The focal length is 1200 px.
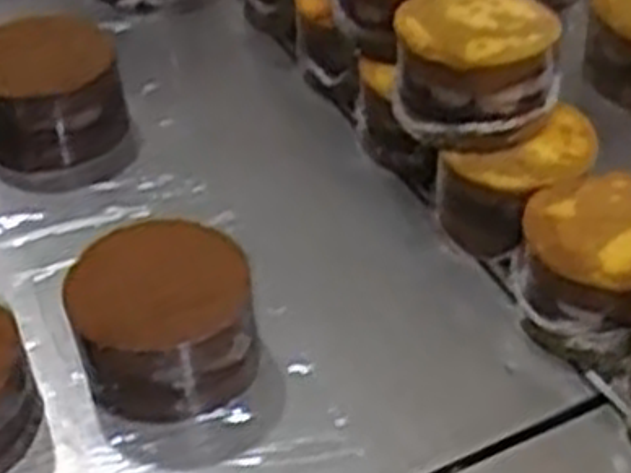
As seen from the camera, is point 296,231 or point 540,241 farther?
point 296,231

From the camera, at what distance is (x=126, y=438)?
2.126 feet

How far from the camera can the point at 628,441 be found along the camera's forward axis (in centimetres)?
62.4

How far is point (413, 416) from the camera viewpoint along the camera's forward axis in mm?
646

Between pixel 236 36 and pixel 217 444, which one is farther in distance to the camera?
pixel 236 36

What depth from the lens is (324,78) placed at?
84.9 cm

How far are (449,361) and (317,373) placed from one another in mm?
75

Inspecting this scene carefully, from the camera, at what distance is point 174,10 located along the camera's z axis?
3.164ft

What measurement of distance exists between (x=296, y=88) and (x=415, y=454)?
341 millimetres

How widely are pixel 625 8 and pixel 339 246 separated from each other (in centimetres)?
27.1

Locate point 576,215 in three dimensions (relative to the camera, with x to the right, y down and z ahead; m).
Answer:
(0.146, -0.012, 0.664)

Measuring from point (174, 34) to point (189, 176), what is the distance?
191mm

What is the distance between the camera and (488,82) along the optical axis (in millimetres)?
703

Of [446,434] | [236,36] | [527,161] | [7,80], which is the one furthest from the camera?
[236,36]

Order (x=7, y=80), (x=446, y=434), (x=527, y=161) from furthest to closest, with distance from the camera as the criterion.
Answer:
1. (x=7, y=80)
2. (x=527, y=161)
3. (x=446, y=434)

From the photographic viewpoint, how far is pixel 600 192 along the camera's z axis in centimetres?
67.6

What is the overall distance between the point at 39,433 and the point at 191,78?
352mm

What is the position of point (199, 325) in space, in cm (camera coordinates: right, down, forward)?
(-6.0, 4.6, 62.8)

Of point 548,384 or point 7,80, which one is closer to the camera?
point 548,384

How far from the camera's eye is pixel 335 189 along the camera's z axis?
795 millimetres

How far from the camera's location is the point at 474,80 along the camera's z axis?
27.69 inches

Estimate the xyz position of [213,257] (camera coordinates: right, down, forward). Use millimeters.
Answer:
(-53, 11, 644)

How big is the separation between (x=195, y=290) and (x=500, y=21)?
0.238 metres
